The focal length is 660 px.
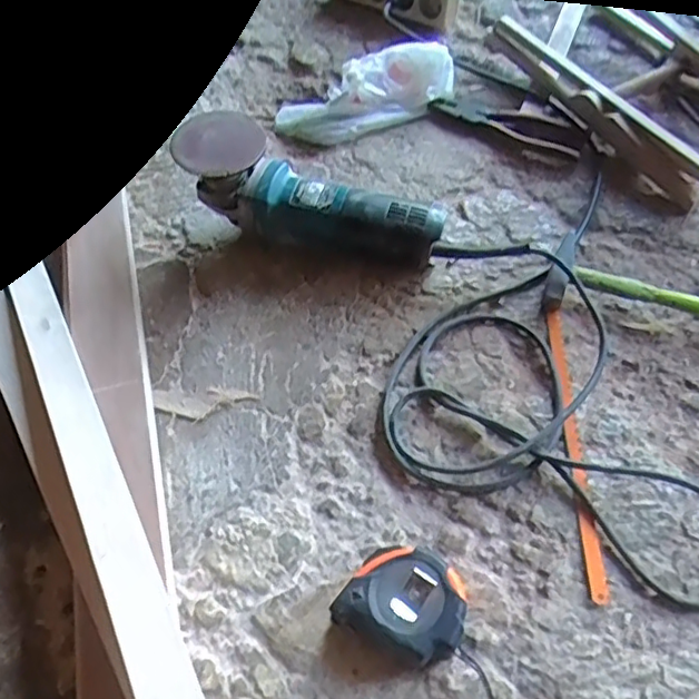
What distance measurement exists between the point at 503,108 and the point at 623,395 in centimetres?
39.4

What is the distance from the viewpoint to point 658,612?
0.481m

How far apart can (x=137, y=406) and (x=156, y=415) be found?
2.9cm

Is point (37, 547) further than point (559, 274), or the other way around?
point (559, 274)

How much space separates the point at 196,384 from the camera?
1.998 ft

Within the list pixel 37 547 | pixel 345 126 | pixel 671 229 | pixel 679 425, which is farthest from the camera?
pixel 345 126

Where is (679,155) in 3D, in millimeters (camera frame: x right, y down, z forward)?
(351, -206, 705)

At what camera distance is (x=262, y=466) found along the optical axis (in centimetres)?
56.5

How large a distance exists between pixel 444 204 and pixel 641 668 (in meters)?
0.482

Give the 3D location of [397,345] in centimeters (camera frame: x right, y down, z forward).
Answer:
(4.6, -0.4, 62.7)

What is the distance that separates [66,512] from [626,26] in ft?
2.753

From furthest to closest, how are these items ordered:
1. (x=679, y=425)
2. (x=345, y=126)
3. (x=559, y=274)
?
(x=345, y=126), (x=559, y=274), (x=679, y=425)

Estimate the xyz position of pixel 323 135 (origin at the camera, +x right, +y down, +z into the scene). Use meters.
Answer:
(-0.031, -0.255, 0.788)

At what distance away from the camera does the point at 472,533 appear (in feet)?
1.724

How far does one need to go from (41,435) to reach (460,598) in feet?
1.150

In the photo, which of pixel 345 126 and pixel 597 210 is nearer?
pixel 597 210

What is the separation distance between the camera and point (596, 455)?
21.98 inches

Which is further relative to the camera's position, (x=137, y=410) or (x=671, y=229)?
(x=671, y=229)

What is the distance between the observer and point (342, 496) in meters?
0.550

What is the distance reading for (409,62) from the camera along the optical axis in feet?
2.628

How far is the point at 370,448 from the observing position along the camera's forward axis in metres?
0.573

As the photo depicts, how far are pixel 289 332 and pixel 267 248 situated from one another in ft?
0.341

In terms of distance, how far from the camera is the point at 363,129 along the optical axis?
0.792 meters
